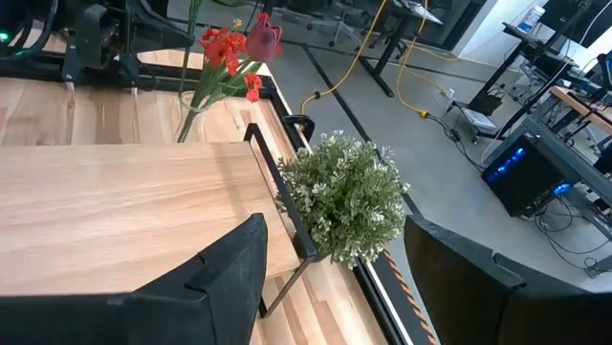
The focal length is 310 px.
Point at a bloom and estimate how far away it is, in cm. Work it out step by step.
Location: (264, 34)
Edges: (248, 36), (279, 39)
Apparent span = sqrt((279 - 248)**2 + (39 - 36)**2) = 31 px
Physical span ~ 3.5 cm
Depth = focal length * physical span / apparent span = 310 * 3.5 / 31 = 35.0 cm
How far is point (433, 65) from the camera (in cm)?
436.5
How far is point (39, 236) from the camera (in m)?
0.262
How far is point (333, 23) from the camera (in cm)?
364.6
